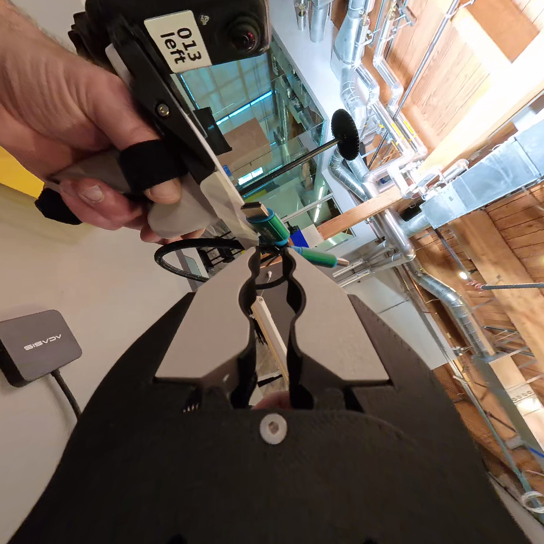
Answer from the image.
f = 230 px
How far back from the lens is the surface at column 446, row 153? Round it. -> approximately 7 ft
How far back from the lens is the surface at column 389, row 319? Round it. -> approximately 15 ft
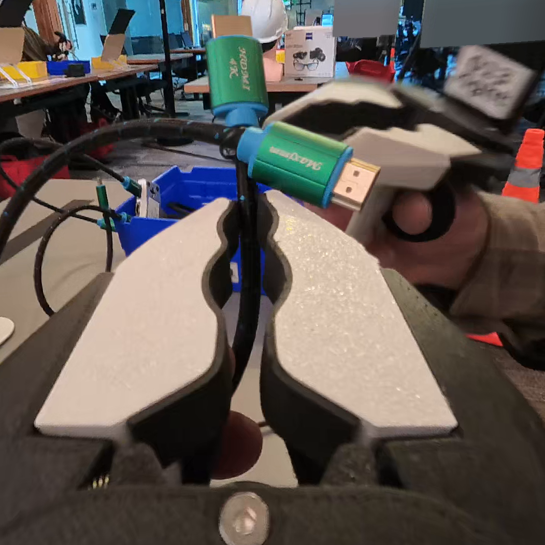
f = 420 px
How far back from the lens is the surface at column 77, row 199? Round it. -> approximately 3 ft
